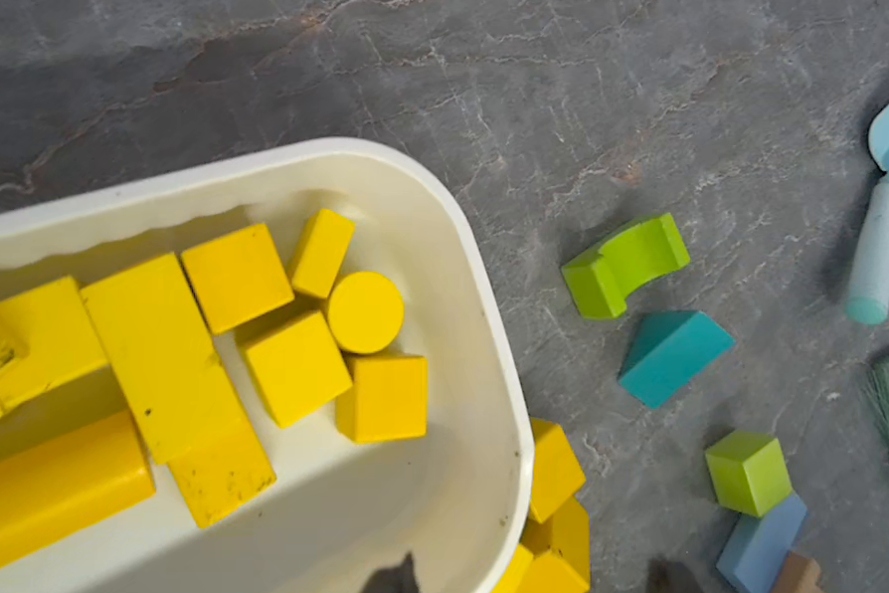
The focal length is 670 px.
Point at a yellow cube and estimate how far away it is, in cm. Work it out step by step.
Location: (240, 281)
Endpoints: (221, 237), (254, 317)
Span in pixels = sqrt((254 - 221)^2 + (317 - 237)^2) = 87 px
True span ≈ 3.0 cm
Distance from the camera = focal length * true span / span in pixels = 670 * 3.0 / 87 = 23.1 cm
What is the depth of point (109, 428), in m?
0.22
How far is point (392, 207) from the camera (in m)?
0.26
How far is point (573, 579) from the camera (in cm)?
29.8
